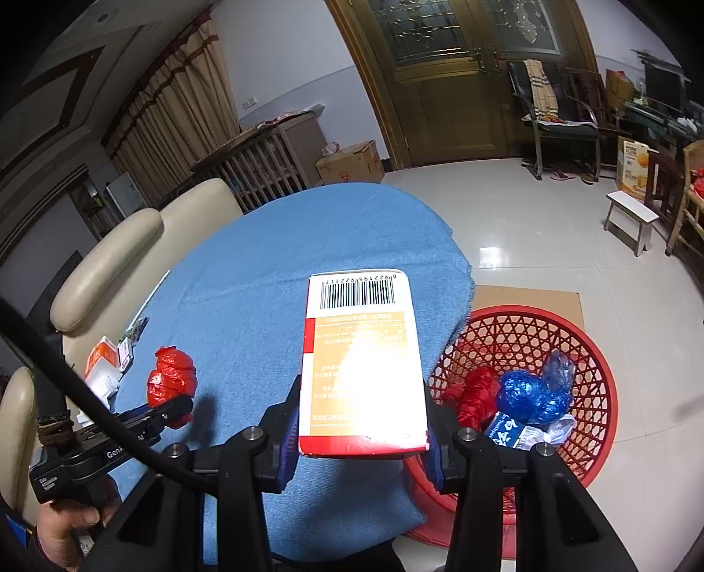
- Say the depth of the red basket.
(a) 9 cm
(b) 14 cm
(c) 22 cm
(d) 35 cm
- (c)
- Am I right that the red-and-orange carton is wider than 10 cm?
(a) Yes
(b) No
- (b)
